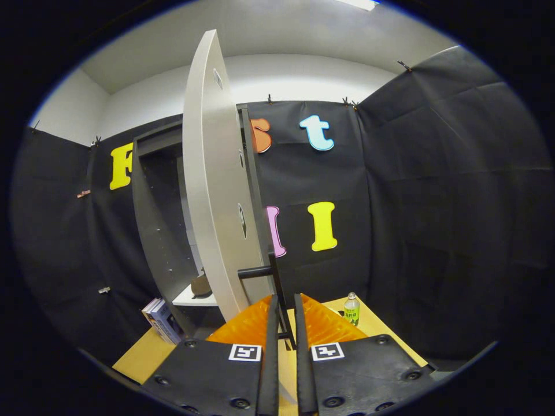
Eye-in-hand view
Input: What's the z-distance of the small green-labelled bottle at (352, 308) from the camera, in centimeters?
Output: about 59.5 centimeters
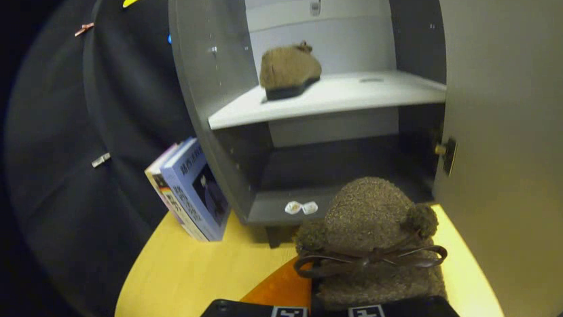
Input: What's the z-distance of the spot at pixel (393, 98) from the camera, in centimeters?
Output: about 24.5 centimeters
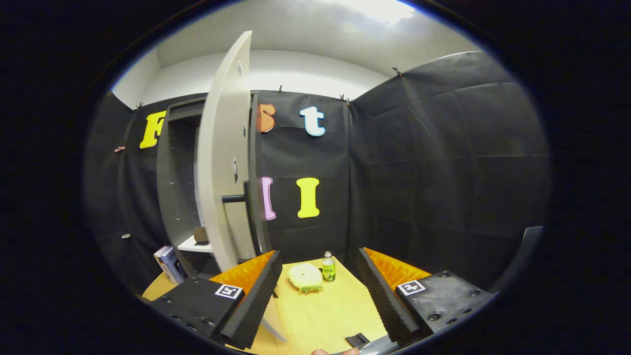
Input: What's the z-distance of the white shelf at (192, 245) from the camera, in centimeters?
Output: about 41.9 centimeters
